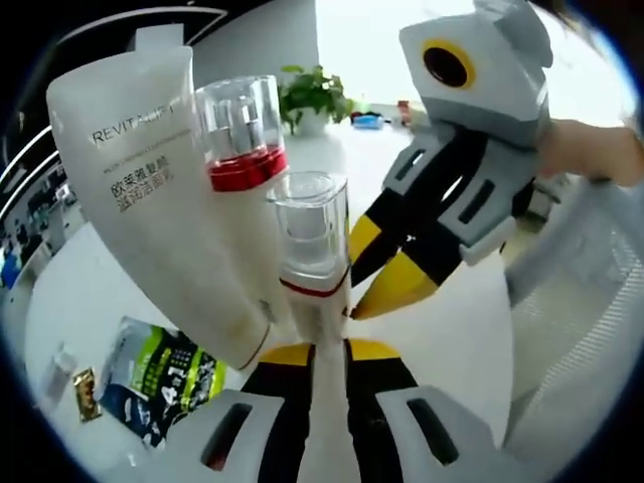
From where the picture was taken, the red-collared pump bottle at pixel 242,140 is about 8.1 cm away.
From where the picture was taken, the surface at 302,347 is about 9.4 cm away.
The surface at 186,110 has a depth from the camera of 5.4 cm.
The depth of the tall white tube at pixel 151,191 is 4.8 cm.
